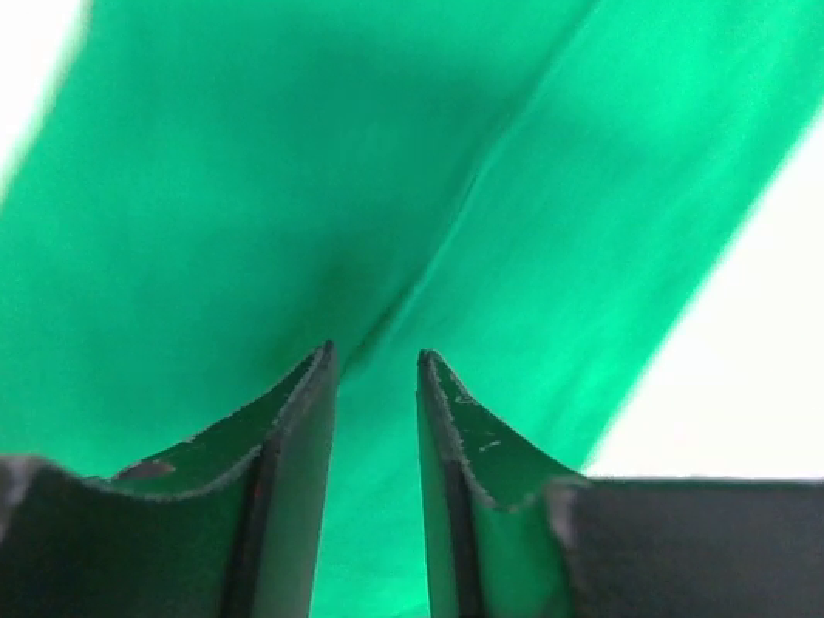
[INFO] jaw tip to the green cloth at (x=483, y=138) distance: 7 cm
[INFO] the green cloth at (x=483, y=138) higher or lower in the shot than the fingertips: higher
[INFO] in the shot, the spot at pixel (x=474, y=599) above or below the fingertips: below
